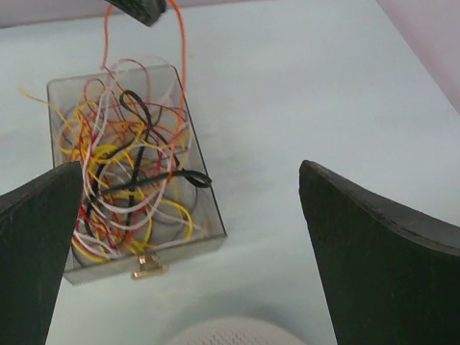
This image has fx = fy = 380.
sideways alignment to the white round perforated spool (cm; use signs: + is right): 3.3
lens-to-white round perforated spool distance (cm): 32.1
